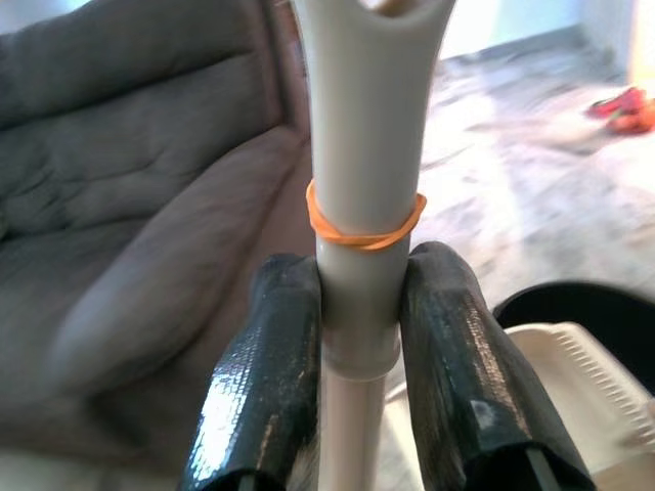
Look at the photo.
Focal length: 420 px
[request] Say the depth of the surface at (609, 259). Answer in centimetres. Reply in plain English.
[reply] Somewhere near 105.5 cm.
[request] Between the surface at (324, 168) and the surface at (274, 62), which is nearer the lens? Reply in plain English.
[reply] The surface at (324, 168) is closest.
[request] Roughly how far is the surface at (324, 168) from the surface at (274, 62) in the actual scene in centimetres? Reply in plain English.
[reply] Roughly 102.7 cm in a straight line.
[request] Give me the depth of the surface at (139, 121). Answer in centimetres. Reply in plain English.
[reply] 98.0 cm.
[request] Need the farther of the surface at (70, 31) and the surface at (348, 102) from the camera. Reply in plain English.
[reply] It would be the surface at (70, 31).
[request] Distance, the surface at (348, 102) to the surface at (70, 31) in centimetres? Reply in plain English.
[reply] 114.5 cm
